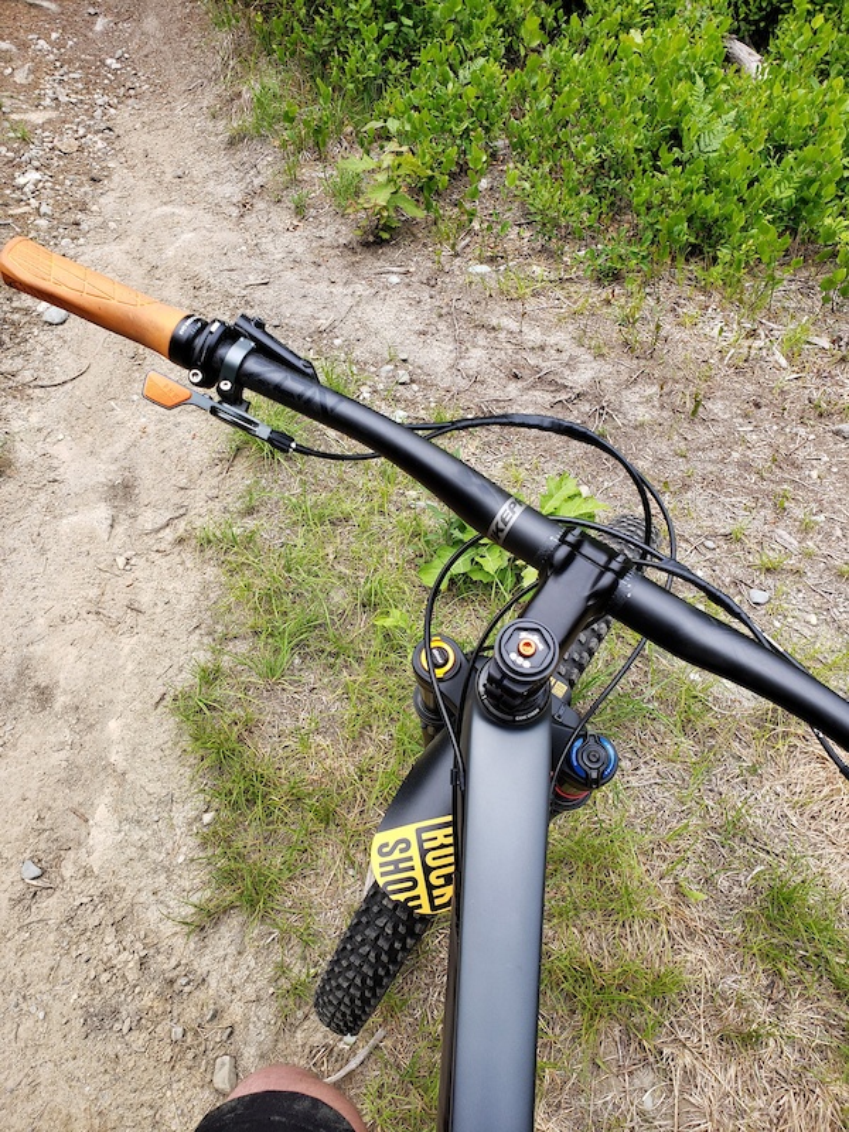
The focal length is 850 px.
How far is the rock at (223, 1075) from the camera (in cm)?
120.3
